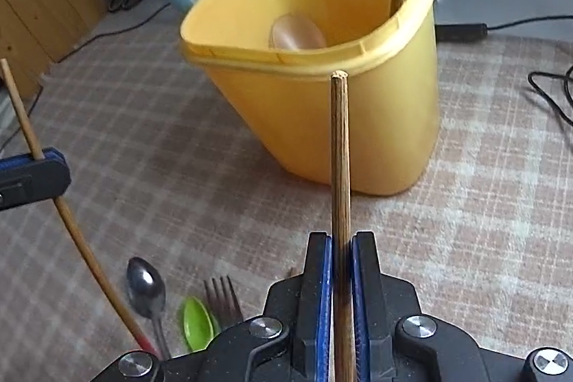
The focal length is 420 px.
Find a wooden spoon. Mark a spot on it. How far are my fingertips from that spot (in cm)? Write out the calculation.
Where the fingertips would meet: pixel (345, 252), depth ≈ 12.9 cm
Wooden spoon: pixel (296, 33), depth ≈ 30.9 cm
Forward = object depth - fingertip depth = 30.9 - 12.9 = 18.0 cm
Right of the fingertips ≈ -3.6 cm
Down from the fingertips ≈ -11.3 cm
Straight-line distance = √(forward² + right² + down²) = √(18.0² + (-3.6)² + (-11.3)²) = 21.6 cm
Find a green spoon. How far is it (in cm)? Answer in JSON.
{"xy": [198, 321], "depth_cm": 26.0}
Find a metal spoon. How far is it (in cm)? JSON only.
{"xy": [145, 291], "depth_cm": 28.0}
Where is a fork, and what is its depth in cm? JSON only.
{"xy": [224, 294], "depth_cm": 27.1}
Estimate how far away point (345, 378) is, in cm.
12.7
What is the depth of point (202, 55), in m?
0.22
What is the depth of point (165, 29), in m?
0.54
